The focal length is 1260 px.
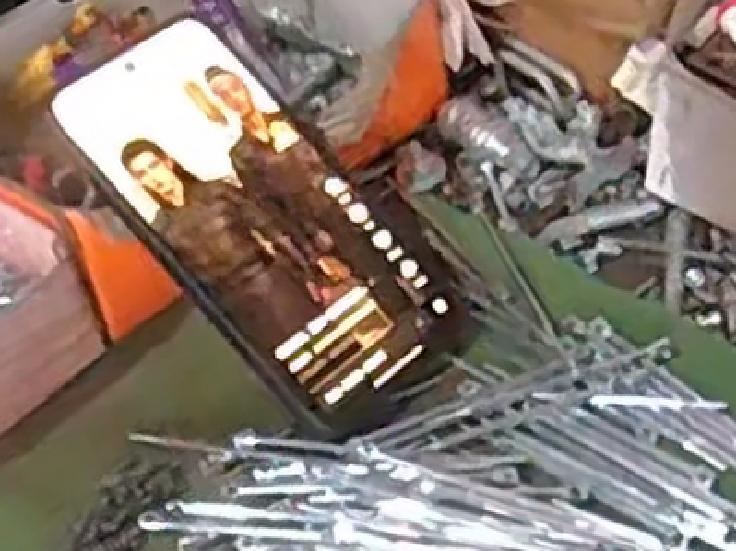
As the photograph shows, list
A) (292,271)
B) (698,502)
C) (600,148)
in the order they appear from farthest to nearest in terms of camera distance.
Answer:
1. (600,148)
2. (292,271)
3. (698,502)

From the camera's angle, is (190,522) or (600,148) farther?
(600,148)

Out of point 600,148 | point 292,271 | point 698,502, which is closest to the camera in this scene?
point 698,502

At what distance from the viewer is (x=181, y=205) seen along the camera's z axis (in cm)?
44.1

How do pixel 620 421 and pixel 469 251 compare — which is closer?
pixel 620 421

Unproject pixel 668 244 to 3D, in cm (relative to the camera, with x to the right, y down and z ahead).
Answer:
(11.6, -1.2, 48.5)

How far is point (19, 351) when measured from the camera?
0.428 meters

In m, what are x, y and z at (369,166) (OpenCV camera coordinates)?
(0.001, -0.046, 0.533)

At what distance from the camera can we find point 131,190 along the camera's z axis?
43.9 centimetres

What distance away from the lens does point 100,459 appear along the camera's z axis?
443 mm

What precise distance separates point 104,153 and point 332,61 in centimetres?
15.6

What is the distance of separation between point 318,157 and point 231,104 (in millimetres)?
37

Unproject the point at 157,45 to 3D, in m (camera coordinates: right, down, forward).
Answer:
(-0.077, -0.085, 0.466)

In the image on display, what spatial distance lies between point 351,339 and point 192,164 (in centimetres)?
8.5

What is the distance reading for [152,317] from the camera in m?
0.480

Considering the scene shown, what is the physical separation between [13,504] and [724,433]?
0.243m

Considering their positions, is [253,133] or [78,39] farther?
[78,39]

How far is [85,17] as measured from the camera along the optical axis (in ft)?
1.730

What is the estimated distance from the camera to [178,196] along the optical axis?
17.43 inches

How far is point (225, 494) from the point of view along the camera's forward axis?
417 millimetres

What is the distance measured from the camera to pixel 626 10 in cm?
48.6

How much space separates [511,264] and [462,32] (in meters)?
0.110
